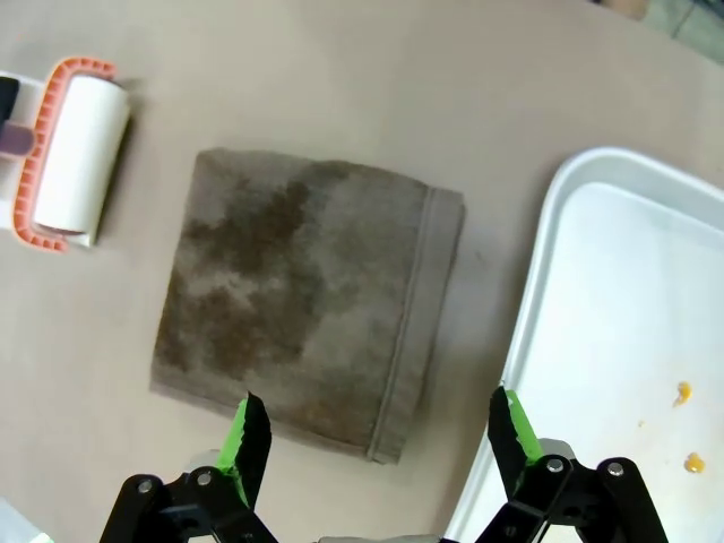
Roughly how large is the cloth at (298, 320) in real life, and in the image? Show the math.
Actual span ≈ 15.6 cm
Edges: (275, 422), (335, 162)
Apparent span = sqrt((335 - 275)^2 + (422 - 162)^2) = 267 px
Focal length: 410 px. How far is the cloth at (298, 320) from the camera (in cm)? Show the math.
Depth = focal length * actual span / apparent span = 410 * 15.6 / 267 = 24.0 cm
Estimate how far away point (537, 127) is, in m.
0.226
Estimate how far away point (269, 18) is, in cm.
25.1
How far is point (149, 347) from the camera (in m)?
0.259
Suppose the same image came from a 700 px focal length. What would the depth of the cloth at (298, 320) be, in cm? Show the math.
Depth = focal length * actual span / apparent span = 700 * 15.6 / 267 = 40.9 cm
